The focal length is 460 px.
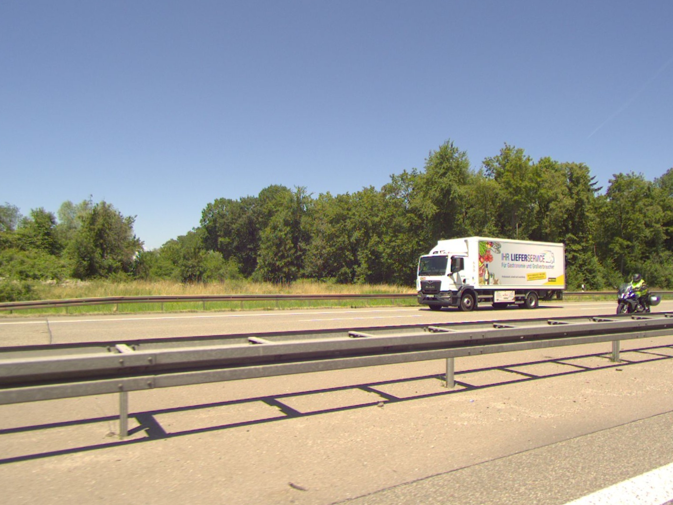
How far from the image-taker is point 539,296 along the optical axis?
26.9m

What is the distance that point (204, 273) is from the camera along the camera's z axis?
65408mm

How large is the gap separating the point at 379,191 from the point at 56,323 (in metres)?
60.9

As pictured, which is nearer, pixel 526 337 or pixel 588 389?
pixel 588 389

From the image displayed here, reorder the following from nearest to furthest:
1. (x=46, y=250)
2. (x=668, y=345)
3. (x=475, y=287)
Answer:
(x=668, y=345) → (x=475, y=287) → (x=46, y=250)

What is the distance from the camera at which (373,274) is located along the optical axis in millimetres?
72237

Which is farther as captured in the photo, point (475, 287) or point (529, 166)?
point (529, 166)

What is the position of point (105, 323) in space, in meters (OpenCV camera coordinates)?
(-6.97, 2.05, 13.63)

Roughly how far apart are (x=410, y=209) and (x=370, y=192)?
7.76 meters

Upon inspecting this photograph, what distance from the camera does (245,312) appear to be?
18590 mm

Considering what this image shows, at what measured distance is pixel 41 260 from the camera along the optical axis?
4692 centimetres

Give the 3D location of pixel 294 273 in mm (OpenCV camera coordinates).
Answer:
(-6658, 3218, 74197)

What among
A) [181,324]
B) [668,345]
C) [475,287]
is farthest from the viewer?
[475,287]

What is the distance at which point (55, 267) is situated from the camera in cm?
4603

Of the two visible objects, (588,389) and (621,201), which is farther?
(621,201)

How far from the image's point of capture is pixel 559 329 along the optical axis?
7093 mm

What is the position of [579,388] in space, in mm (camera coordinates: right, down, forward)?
(3091, 1666, 6037)

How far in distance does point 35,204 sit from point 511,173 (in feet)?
196

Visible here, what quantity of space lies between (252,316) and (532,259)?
55.8 ft

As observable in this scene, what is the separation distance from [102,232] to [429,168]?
38.6 metres

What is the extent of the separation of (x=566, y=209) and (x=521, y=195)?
2296 centimetres

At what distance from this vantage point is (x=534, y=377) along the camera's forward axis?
6.43 metres

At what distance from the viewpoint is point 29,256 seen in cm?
4706
